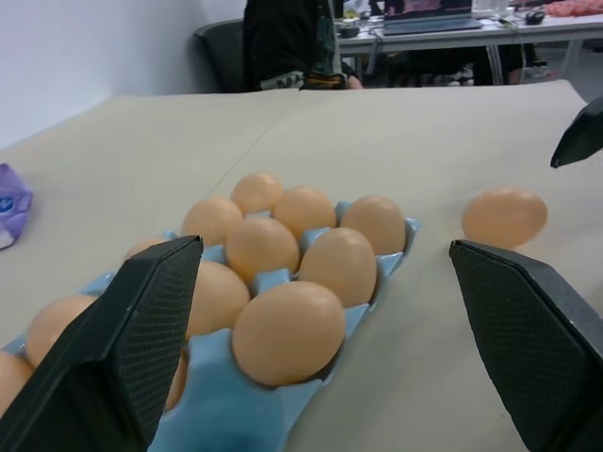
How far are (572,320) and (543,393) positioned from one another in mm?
15

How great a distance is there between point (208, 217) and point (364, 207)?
0.10 metres

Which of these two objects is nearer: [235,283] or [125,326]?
[125,326]

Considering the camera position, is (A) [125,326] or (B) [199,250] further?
(B) [199,250]

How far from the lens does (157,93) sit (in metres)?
0.83

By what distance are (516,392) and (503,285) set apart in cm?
2.1

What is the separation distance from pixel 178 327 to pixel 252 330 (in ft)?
0.24

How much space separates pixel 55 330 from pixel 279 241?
110 millimetres

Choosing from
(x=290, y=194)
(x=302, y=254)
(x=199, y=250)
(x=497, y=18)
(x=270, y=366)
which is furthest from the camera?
(x=497, y=18)

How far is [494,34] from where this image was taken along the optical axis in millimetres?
1124

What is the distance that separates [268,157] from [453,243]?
1.101 ft

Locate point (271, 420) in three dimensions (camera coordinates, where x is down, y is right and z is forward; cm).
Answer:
(7.5, -1.0, 14.2)

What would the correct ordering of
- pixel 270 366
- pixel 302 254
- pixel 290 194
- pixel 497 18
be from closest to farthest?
pixel 270 366 < pixel 302 254 < pixel 290 194 < pixel 497 18

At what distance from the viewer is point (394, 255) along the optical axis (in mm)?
207

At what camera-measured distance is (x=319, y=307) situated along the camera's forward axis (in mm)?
154

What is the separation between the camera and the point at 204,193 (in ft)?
1.19

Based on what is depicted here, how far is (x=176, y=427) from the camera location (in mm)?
131

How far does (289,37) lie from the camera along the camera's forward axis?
854 mm

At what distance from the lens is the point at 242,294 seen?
0.17m

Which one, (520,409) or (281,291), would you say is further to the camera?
(281,291)

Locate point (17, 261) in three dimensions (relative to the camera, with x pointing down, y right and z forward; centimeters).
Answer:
(2.8, -23.1, 30.3)

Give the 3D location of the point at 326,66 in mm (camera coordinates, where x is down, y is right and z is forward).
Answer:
(-415, 74, 950)

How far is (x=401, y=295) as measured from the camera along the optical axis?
0.704 feet
